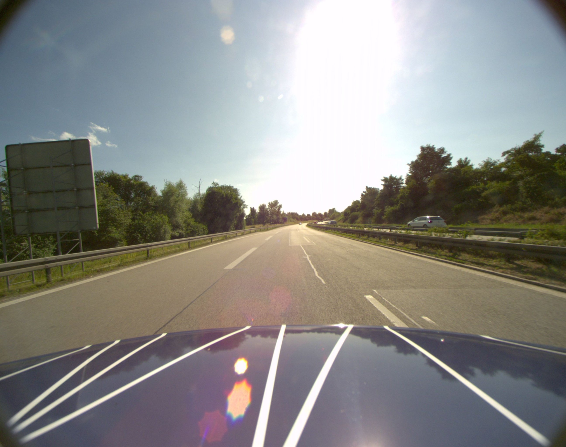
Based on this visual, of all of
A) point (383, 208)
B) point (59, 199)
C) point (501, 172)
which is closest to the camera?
point (59, 199)

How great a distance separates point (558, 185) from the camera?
824 inches

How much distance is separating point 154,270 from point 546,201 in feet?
113

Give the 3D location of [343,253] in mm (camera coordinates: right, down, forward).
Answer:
(3122, 1434, 10436)

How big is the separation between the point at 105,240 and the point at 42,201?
57.8ft

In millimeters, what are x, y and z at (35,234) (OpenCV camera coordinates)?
(-10302, 365, 8236)

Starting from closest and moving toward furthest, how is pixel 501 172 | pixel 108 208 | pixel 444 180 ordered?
pixel 108 208
pixel 501 172
pixel 444 180

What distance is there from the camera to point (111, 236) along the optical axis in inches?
888

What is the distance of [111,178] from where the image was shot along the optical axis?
2874cm

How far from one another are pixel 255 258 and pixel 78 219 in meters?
7.42

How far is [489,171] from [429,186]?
8.40 m

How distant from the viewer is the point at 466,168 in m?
32.5

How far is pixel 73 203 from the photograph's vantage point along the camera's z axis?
8.16 meters

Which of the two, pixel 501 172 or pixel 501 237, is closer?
pixel 501 237

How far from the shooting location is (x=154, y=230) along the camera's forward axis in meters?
28.9

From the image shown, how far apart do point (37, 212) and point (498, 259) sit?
676 inches

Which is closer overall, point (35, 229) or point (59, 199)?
point (59, 199)

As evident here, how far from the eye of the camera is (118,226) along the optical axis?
24630 mm

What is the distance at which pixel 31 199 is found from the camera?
26.9 feet

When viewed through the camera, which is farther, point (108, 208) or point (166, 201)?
point (166, 201)

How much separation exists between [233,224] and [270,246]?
158 feet

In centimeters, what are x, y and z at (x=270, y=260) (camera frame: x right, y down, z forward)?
(-60, 154, 877)

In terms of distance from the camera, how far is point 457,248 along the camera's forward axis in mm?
6968
